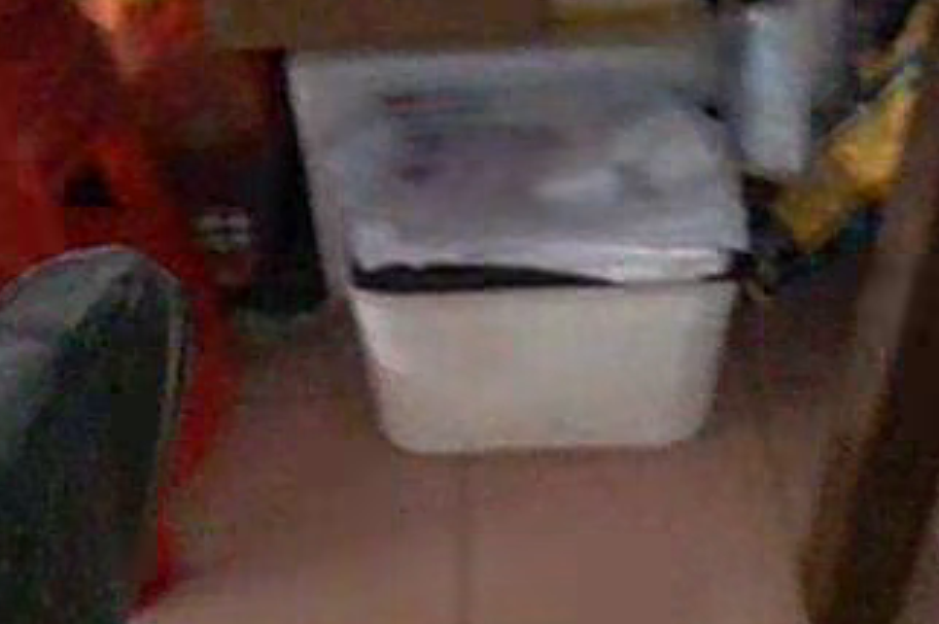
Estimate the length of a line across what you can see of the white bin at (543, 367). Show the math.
True size: about 29.3 cm
Opposite edges: (370, 370), (720, 365)
Size in the image = sqrt((720 - 370)^2 + (370 - 365)^2) = 350 px
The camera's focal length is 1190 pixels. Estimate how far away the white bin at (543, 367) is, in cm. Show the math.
Distance = focal length * true size / size in the image = 1190 * 29.3 / 350 = 99.6 cm
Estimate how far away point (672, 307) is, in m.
0.930
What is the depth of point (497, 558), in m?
0.983
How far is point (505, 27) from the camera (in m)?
1.059
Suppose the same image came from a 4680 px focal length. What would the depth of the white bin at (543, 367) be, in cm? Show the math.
Distance = focal length * true size / size in the image = 4680 * 29.3 / 350 = 391.8 cm
